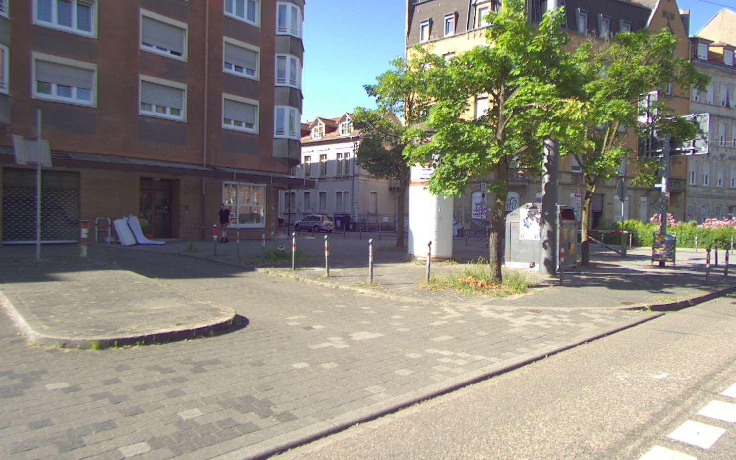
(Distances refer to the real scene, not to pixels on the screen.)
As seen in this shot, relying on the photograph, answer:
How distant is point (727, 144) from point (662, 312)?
44.6m

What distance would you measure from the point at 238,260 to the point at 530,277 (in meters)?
8.02

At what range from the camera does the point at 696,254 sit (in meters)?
21.9

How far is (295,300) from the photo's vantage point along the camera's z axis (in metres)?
8.69

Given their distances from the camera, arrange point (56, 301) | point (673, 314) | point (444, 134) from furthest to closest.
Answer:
point (444, 134) > point (673, 314) > point (56, 301)

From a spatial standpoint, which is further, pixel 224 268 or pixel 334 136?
pixel 334 136

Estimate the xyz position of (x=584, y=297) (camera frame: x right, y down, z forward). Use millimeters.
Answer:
(4092, 1226, 9231)

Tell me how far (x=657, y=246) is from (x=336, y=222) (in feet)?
101

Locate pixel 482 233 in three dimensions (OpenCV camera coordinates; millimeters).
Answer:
(8435, 240, 36012)

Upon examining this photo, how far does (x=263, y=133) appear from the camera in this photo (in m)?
25.9

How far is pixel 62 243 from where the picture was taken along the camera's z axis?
67.2 ft

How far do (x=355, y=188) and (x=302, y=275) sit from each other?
110ft

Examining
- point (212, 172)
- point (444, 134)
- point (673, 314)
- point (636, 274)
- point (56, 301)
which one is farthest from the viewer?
point (212, 172)

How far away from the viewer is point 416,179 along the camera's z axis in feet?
47.9

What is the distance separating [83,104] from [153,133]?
9.41 ft

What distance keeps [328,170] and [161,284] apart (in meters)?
38.2

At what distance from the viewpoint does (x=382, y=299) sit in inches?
354

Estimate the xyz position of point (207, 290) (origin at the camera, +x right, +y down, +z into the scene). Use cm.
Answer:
(-312, 113, 960)

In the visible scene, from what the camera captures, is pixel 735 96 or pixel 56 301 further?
pixel 735 96

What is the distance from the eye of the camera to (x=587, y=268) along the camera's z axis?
43.9ft

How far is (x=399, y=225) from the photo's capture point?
1960cm

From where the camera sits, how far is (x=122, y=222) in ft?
62.5

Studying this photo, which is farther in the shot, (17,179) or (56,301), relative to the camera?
(17,179)
